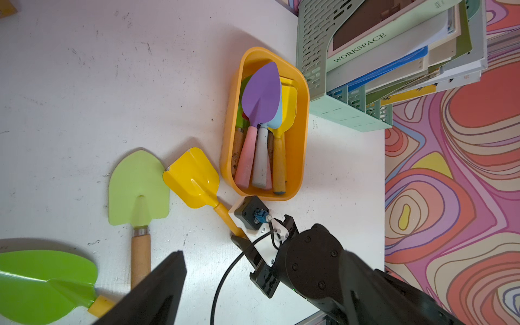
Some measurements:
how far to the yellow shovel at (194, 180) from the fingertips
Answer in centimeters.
22.7 centimetres

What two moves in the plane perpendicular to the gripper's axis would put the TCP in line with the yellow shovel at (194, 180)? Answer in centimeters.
10.8 centimetres left, 7.3 centimetres down

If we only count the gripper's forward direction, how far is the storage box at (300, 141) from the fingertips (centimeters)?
28.8 centimetres

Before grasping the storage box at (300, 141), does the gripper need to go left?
No

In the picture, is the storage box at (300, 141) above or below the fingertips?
Above

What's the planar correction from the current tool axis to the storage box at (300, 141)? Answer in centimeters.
8.2 centimetres right, 4.9 centimetres down

